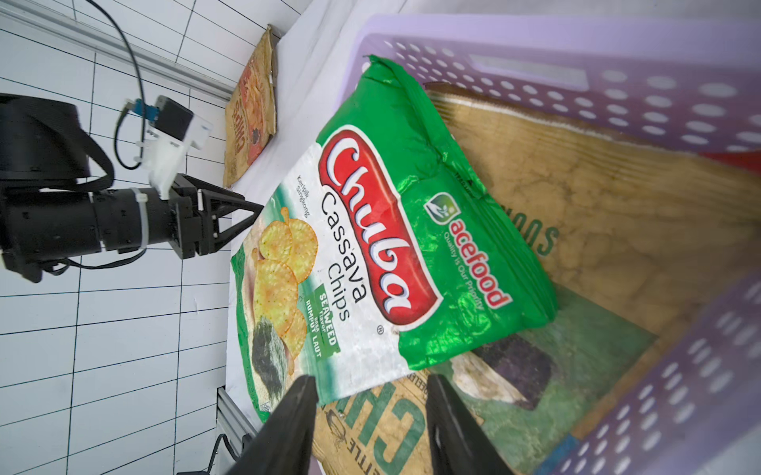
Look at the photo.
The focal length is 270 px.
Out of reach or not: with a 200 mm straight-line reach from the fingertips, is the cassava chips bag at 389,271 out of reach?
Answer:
No.
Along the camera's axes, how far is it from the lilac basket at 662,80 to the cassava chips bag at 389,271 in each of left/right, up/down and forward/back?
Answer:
Left: 99 mm; down: 76 mm; forward: 65 mm.
